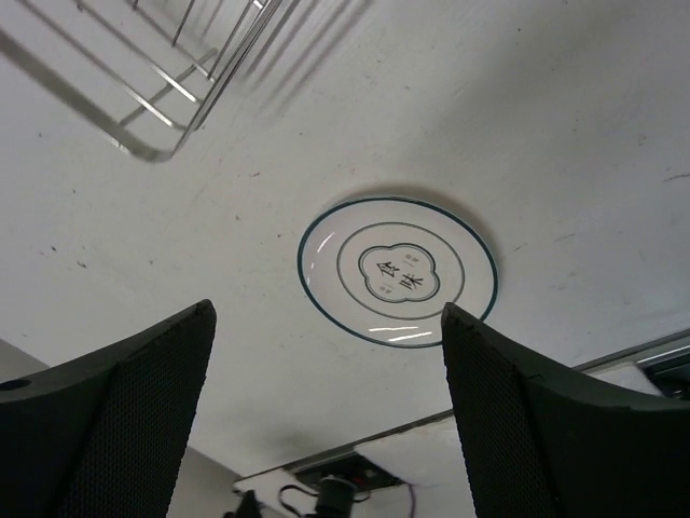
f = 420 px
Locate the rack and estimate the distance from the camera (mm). x=163, y=93, 337 millimetres
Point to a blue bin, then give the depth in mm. Blue bin not visible.
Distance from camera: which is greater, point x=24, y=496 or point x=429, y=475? Point x=429, y=475.
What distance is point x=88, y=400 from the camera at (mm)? 77 millimetres.
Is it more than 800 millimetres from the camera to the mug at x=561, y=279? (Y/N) Mug not found.
